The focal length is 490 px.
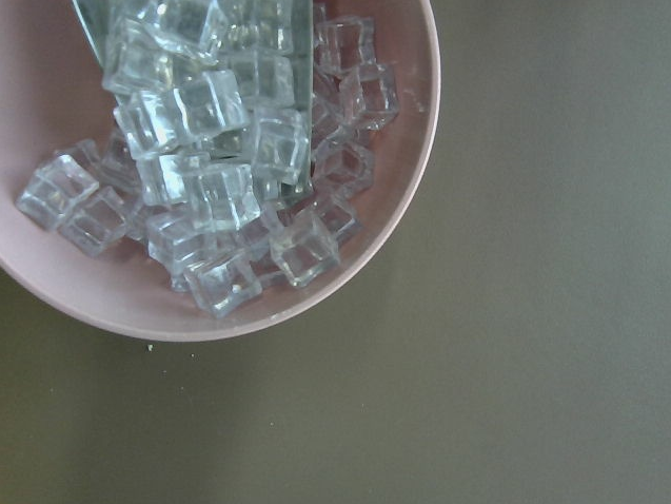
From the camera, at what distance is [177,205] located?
20.7 centimetres

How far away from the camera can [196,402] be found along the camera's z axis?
289 mm

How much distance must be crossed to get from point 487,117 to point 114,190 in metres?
0.204

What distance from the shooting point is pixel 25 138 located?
0.227 meters

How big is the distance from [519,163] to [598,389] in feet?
0.459

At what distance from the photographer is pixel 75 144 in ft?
0.822

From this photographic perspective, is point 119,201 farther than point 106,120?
No

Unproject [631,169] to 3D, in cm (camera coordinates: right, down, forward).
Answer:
(17.1, -4.8, 28.0)

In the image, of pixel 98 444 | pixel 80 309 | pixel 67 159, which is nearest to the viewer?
pixel 80 309

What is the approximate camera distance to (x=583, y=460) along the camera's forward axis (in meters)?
0.287

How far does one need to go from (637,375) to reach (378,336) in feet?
0.503

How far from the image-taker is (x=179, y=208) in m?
0.207

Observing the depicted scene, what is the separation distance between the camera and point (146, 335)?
189 millimetres

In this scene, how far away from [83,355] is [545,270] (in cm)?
27.6

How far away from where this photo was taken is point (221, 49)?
193 millimetres

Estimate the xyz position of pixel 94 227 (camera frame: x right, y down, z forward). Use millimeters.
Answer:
(-112, -11, 226)

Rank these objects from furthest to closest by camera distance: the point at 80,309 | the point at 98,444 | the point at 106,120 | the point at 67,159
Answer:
the point at 98,444, the point at 106,120, the point at 67,159, the point at 80,309

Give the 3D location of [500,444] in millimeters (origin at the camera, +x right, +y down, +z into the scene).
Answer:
(97, 113, 287)

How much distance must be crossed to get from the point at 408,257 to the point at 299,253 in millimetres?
94

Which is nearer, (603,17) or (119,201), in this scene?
(119,201)

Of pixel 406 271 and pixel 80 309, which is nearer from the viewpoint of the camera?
pixel 80 309

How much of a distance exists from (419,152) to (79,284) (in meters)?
0.152

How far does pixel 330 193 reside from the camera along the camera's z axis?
0.737ft
